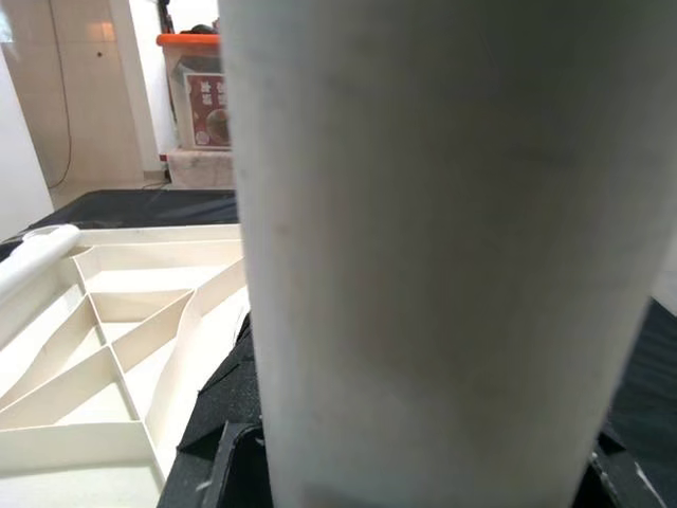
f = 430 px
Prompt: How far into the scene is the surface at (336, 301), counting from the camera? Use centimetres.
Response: around 5 cm

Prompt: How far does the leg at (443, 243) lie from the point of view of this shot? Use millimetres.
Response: around 43 mm

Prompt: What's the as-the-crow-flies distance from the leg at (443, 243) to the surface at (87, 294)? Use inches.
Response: around 18 in

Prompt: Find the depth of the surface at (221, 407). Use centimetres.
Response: around 7 cm

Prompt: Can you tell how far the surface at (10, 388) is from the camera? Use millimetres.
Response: around 309 mm

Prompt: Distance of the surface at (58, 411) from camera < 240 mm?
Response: no

